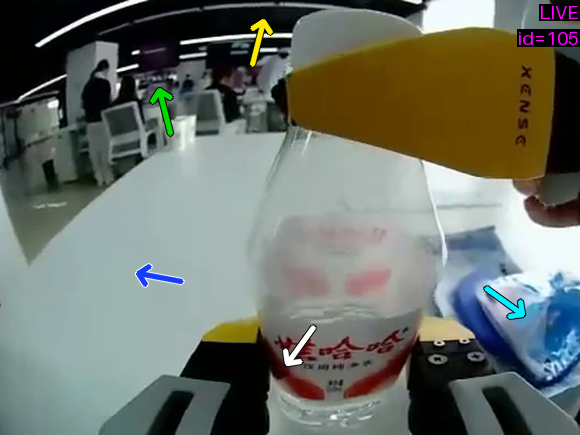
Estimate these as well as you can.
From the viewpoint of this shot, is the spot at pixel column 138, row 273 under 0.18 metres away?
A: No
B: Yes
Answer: A
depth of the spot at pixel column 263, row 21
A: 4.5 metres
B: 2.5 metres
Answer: A
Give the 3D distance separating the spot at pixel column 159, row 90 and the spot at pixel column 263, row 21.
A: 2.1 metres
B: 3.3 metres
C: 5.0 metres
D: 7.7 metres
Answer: B
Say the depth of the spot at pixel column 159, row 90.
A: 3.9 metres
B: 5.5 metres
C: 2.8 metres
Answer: C
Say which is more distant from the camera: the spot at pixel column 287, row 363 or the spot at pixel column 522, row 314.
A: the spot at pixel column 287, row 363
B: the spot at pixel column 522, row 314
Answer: B
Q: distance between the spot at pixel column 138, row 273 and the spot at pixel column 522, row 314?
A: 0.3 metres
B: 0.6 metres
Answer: A
